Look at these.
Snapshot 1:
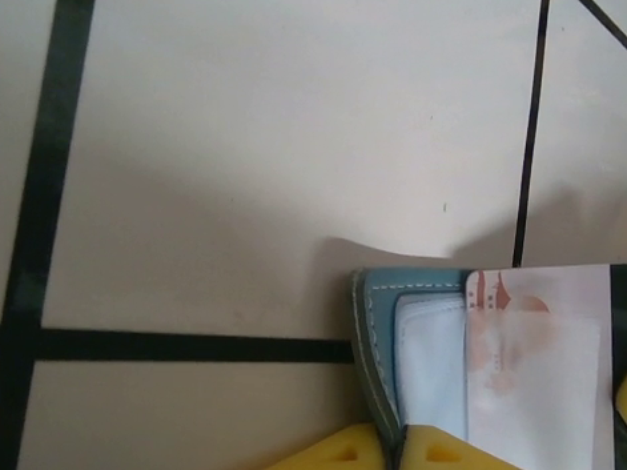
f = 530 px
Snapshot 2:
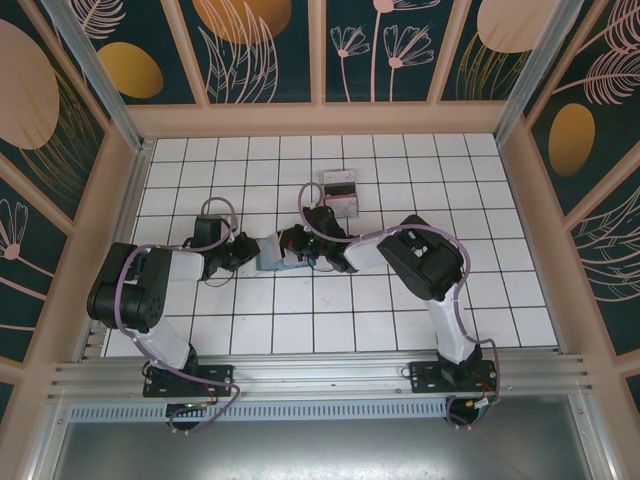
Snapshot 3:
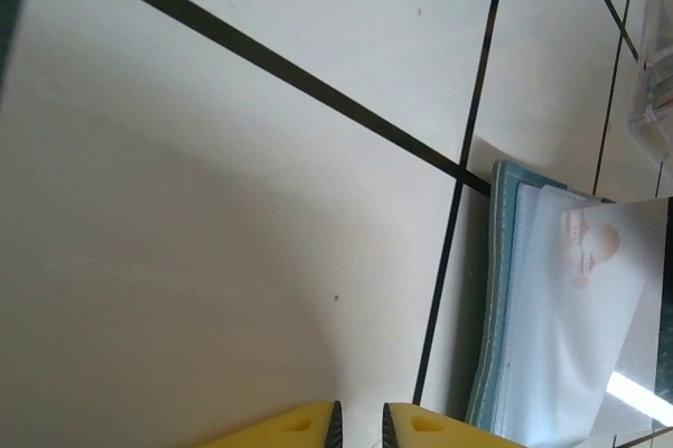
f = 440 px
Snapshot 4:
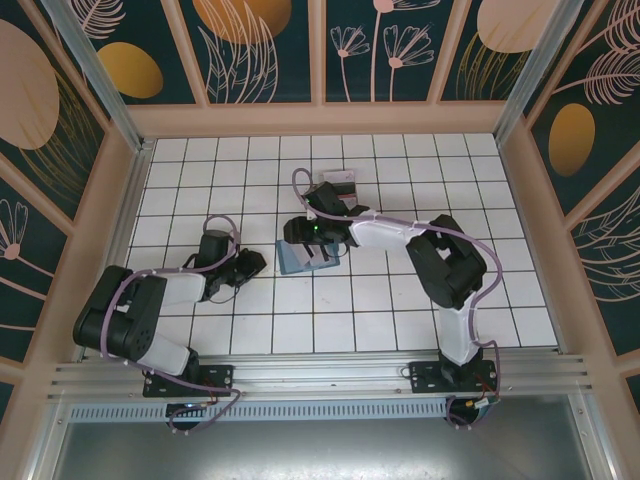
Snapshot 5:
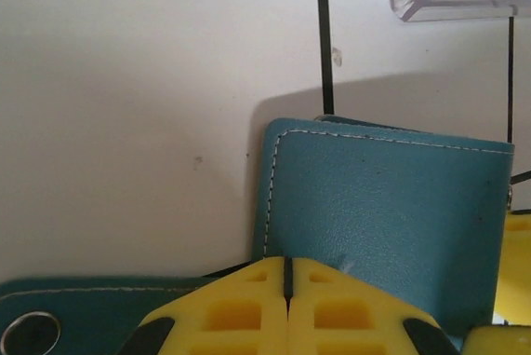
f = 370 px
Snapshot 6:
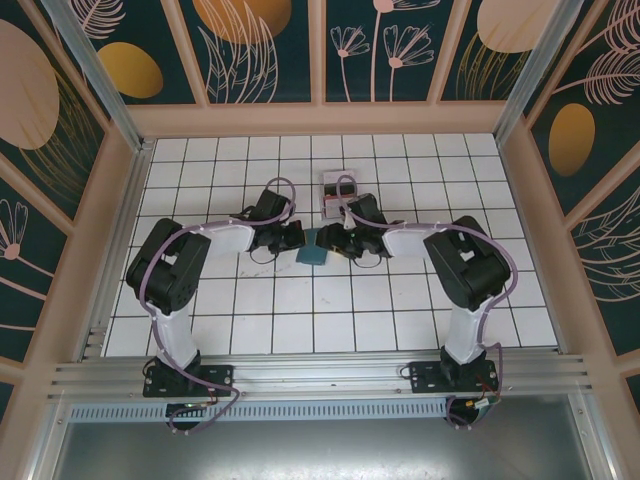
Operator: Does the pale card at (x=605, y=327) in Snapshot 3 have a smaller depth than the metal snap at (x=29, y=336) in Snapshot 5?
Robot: no
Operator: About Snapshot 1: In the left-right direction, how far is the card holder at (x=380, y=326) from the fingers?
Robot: 0.2 centimetres to the left
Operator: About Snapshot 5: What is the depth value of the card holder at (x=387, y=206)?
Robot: 9.9 centimetres
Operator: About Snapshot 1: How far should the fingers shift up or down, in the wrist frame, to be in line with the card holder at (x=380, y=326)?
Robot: 2.2 centimetres up
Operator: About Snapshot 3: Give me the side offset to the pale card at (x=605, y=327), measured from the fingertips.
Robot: 8.1 centimetres to the right
